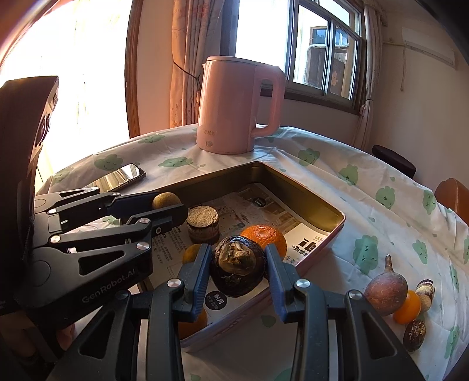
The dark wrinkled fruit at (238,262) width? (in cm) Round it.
roughly 3 centimetres
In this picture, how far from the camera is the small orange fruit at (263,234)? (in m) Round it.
Around 0.16 metres.
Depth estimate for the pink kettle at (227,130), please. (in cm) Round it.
Looks like 36 centimetres.
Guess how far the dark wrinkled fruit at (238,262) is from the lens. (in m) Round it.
Estimated at 0.10 metres.
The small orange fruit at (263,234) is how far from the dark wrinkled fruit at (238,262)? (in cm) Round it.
approx 6 centimetres
